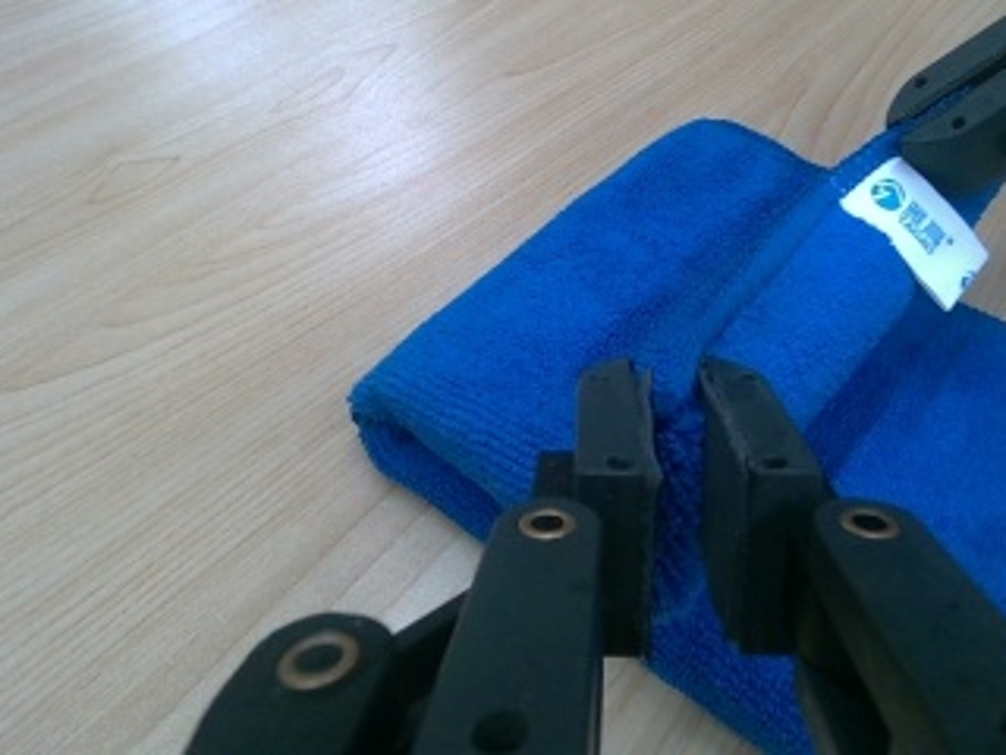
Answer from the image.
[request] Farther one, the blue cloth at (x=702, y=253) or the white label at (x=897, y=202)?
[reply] blue cloth
